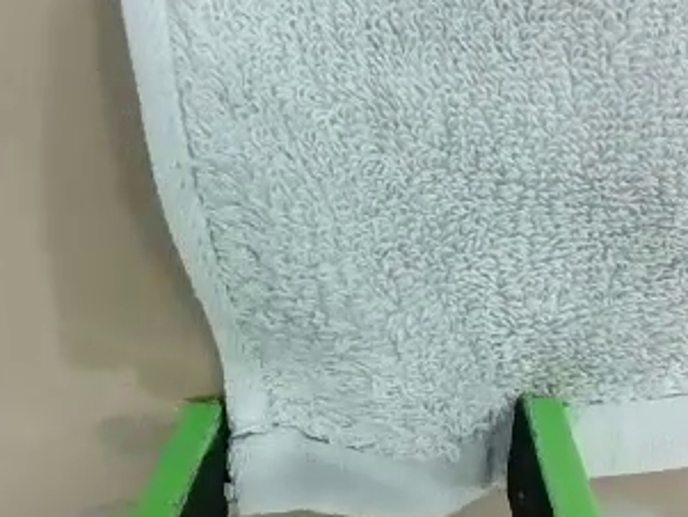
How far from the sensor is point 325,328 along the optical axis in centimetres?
14.3

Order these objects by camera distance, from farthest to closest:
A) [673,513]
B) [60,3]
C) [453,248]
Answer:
1. [673,513]
2. [453,248]
3. [60,3]

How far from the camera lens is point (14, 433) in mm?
149

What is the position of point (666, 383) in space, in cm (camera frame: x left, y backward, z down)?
(-6.3, -15.3, 2.5)

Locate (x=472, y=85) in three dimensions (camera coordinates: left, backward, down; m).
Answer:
(-0.020, -0.128, -0.027)

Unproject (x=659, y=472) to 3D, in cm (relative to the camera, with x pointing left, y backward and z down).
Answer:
(-6.6, -16.2, 4.5)

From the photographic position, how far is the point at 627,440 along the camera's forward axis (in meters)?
0.157

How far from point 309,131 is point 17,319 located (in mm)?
62

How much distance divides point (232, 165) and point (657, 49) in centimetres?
7.2

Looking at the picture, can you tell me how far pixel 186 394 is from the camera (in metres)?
0.147

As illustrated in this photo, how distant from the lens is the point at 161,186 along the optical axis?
0.131 metres

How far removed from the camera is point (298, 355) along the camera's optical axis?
0.145m

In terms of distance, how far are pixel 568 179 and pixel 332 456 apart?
0.218 feet

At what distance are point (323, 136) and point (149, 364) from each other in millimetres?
52

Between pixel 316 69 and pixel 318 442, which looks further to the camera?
pixel 318 442

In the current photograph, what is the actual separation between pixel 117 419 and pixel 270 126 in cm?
6.3

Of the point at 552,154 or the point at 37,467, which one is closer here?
the point at 552,154

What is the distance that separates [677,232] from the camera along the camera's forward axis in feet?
0.459

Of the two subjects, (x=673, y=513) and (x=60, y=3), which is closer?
(x=60, y=3)

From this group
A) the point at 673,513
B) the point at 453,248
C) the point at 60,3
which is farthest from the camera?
the point at 673,513

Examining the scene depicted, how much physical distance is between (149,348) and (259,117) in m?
0.046

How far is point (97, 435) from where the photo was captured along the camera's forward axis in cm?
15.0

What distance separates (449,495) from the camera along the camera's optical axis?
6.25 inches
